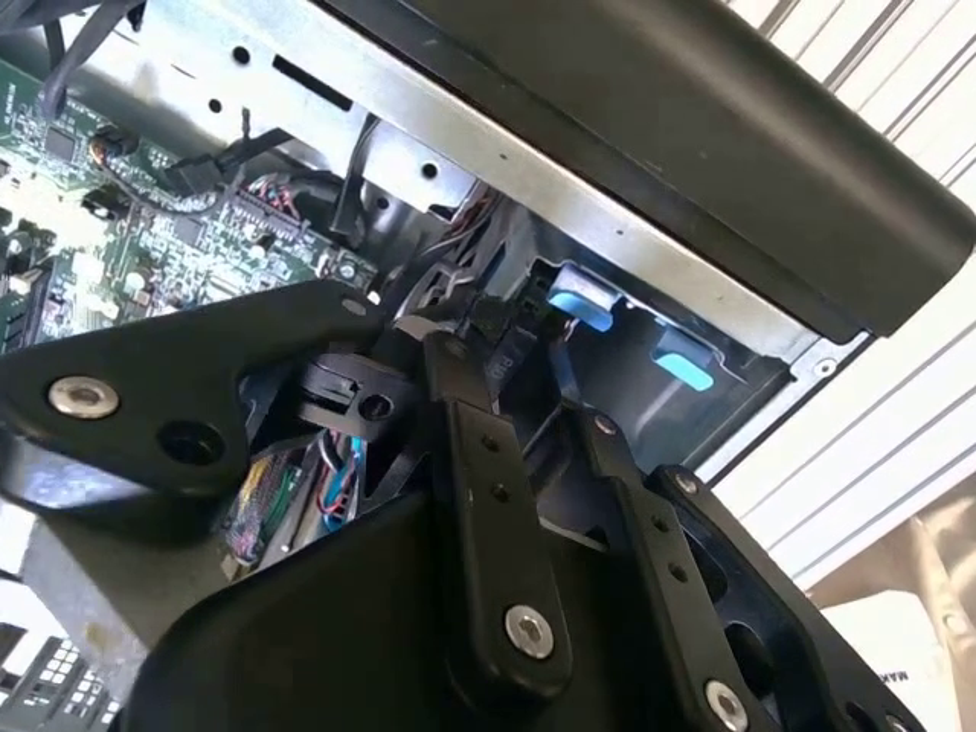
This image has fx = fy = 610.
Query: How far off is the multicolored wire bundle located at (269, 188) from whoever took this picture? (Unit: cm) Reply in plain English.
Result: The scene depth at the multicolored wire bundle located at (269, 188) is 26.3 cm.
